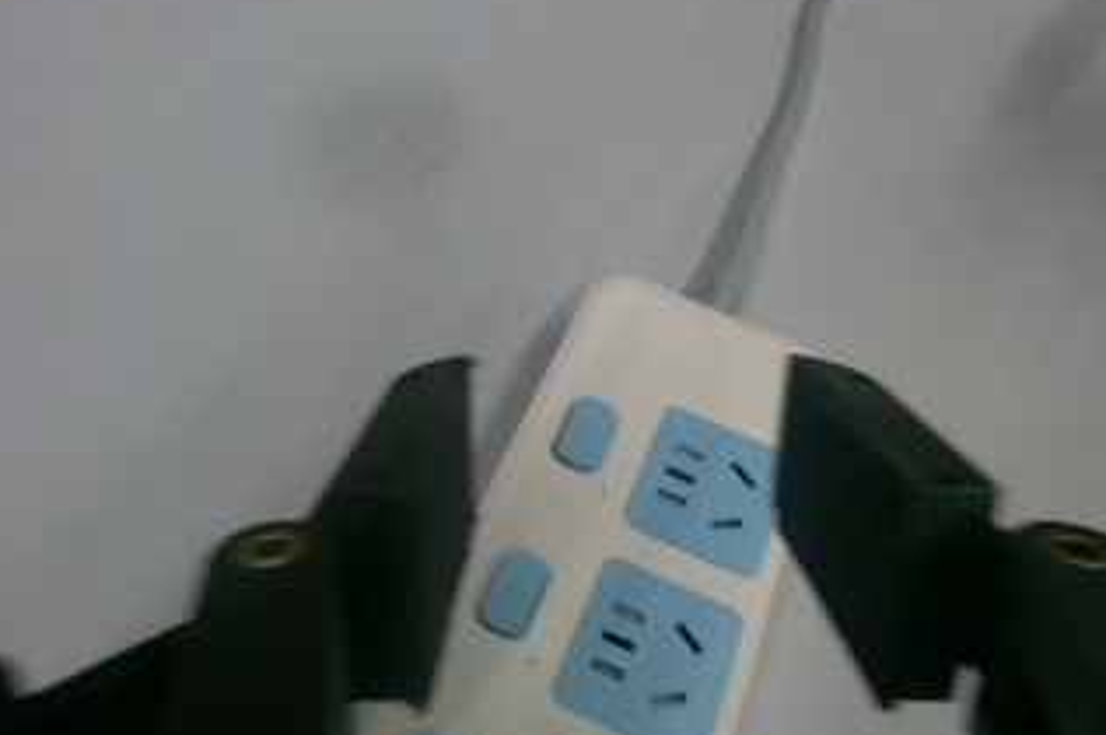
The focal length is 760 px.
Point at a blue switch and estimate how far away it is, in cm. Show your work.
Location: (582, 442)
Edge pixels: (570, 466), (602, 403)
Span in pixels = sqrt((602 - 570)**2 + (466 - 403)**2) = 71 px
Physical span ~ 1.8 cm
Distance from the camera = focal length * physical span / span in pixels = 760 * 1.8 / 71 = 19.3 cm
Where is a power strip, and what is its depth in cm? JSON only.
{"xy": [624, 561], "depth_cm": 17.6}
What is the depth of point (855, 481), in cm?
8.1
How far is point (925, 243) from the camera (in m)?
0.26
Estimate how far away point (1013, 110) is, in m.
0.30
